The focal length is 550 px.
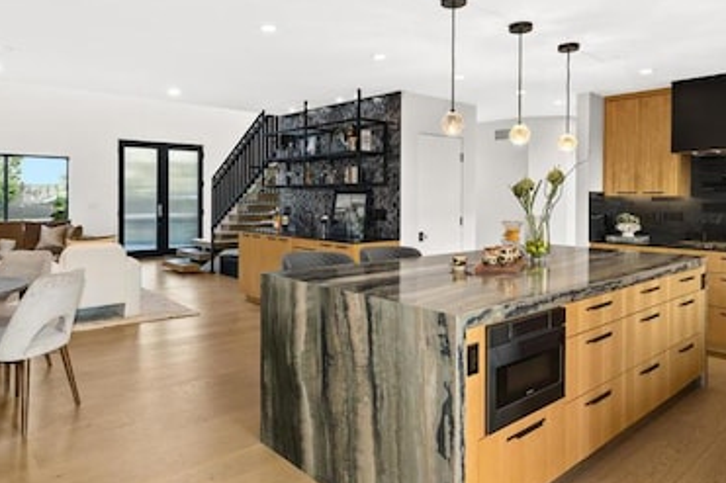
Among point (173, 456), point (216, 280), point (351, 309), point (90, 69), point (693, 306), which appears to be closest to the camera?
point (351, 309)

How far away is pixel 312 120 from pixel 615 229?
4.17 metres

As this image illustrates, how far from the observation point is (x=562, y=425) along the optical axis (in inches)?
102

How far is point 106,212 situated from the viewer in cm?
1020

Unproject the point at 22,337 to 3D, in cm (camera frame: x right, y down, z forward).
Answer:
(-192, 54, 296)

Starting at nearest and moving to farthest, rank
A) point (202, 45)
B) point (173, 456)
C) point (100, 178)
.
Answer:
point (173, 456)
point (202, 45)
point (100, 178)

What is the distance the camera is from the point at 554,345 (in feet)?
8.10

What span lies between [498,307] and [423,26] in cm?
270

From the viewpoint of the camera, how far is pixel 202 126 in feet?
37.3

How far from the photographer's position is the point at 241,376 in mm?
4072

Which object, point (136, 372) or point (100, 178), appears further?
point (100, 178)

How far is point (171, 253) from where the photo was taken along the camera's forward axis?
11204mm

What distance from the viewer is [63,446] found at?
2.87m

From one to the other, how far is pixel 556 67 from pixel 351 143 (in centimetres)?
259

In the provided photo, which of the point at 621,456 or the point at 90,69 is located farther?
the point at 90,69

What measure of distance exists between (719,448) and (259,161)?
7.62 m

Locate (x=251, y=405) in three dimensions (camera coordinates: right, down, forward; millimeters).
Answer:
(-728, 1051, 3514)

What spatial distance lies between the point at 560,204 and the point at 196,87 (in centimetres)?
603

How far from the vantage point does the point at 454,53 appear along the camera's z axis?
485 cm

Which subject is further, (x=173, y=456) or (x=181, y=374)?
(x=181, y=374)

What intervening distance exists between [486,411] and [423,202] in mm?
4846

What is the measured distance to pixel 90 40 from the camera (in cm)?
444

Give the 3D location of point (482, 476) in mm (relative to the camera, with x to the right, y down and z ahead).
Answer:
(444, 887, 2155)
